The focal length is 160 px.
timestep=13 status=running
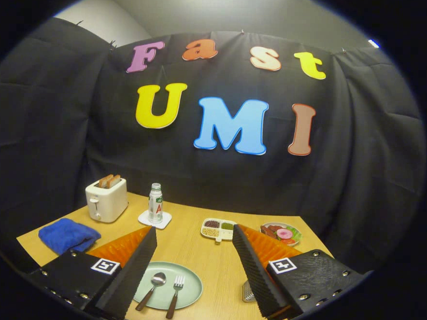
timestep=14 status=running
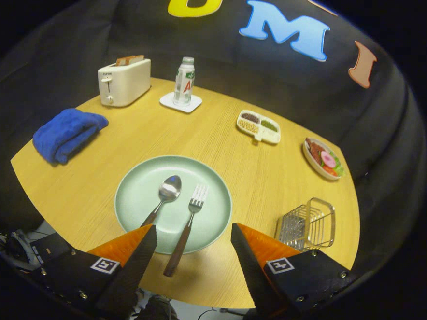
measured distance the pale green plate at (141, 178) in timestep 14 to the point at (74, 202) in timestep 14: 15.7cm
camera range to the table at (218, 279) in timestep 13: 32.2cm
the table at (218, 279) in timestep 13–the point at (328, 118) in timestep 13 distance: 89.8cm
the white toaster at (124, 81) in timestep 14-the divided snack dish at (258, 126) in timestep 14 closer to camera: the white toaster
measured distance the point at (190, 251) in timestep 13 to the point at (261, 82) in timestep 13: 85.2cm
